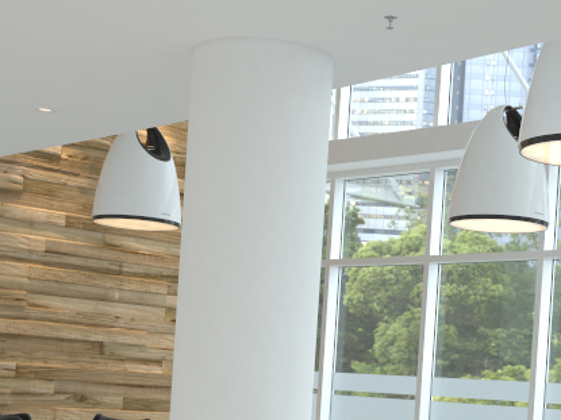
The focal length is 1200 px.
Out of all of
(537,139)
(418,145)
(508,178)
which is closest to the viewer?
(537,139)

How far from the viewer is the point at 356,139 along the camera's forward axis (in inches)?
569

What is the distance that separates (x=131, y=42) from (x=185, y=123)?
1037cm

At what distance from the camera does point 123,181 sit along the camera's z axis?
11.8m

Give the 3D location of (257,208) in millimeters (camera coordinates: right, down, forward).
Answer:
(-100, -2, 5358)

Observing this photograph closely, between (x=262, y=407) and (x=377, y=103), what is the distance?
10.1 meters

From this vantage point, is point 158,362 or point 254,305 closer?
point 254,305

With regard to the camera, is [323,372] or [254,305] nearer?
[254,305]

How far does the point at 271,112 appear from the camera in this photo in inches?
214

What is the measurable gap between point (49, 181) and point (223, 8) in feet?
32.7

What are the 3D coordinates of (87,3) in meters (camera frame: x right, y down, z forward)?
(-0.79, -0.84, 5.19)

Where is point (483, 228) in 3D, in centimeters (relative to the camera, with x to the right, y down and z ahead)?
(180, 17, 1067)

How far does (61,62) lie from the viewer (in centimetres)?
617

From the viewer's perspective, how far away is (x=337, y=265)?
586 inches

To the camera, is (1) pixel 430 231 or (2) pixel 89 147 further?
(2) pixel 89 147

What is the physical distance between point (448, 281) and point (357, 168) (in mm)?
1918

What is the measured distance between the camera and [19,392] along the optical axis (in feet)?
46.8

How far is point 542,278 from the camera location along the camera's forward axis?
1265 centimetres

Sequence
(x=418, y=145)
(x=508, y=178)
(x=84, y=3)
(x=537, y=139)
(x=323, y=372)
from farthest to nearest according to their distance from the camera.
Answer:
(x=323, y=372) > (x=418, y=145) > (x=508, y=178) > (x=537, y=139) > (x=84, y=3)

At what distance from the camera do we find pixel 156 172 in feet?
38.8

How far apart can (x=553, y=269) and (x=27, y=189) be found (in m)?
6.24

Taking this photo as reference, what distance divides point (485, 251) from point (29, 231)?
5.40 m

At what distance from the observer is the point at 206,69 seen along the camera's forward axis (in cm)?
556
